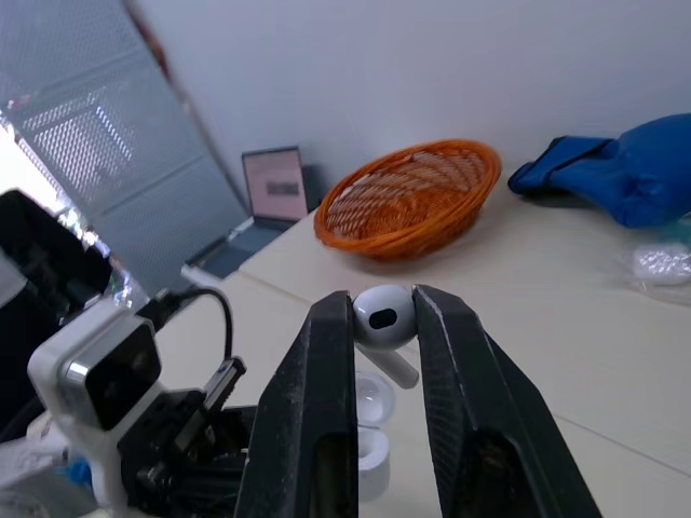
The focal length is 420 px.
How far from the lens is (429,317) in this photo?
0.284ft

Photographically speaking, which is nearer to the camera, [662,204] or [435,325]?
[435,325]

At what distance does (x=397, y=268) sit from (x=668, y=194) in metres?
0.319

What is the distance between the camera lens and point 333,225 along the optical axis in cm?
69.1

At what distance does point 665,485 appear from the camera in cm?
28.0

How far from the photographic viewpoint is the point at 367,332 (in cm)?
9.5

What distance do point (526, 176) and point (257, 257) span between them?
0.492m

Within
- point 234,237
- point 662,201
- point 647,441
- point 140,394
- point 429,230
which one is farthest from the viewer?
point 234,237

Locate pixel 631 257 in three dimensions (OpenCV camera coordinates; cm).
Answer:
(31.0, -0.1, 45.2)

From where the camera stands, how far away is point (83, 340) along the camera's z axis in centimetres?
19.1

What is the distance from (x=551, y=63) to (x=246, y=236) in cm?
84.1

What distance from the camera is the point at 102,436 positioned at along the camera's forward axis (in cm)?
19.7

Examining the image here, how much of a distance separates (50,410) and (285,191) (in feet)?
3.041

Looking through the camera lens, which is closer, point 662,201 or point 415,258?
point 662,201

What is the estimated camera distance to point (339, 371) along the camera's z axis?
0.067m

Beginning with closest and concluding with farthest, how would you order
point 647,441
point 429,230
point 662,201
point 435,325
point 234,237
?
point 435,325, point 647,441, point 662,201, point 429,230, point 234,237

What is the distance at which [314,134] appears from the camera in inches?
39.59

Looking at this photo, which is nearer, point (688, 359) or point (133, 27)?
point (688, 359)

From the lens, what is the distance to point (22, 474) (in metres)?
0.234

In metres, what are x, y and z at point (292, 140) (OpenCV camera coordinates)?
(-0.138, -0.304, 1.094)

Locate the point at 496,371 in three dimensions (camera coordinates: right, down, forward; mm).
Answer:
(24, 18, 66)

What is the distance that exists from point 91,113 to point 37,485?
136.9cm

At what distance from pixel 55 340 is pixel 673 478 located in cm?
38.3
